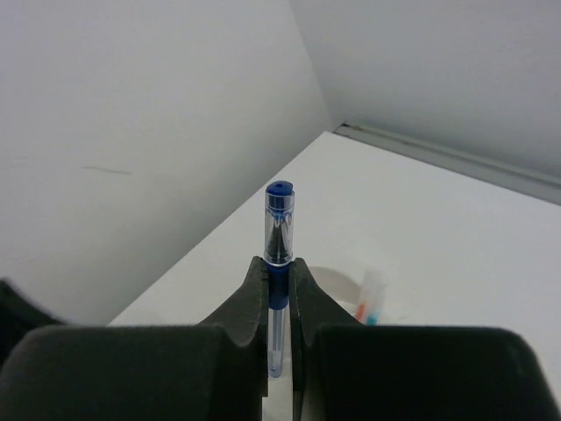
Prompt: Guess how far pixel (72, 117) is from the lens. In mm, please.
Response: 492

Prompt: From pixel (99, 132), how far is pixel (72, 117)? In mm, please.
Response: 40

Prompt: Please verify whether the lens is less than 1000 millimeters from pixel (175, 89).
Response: Yes

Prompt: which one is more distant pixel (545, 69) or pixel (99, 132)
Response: pixel (99, 132)

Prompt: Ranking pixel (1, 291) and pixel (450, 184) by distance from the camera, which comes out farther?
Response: pixel (450, 184)

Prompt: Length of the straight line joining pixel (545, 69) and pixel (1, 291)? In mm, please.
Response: 535

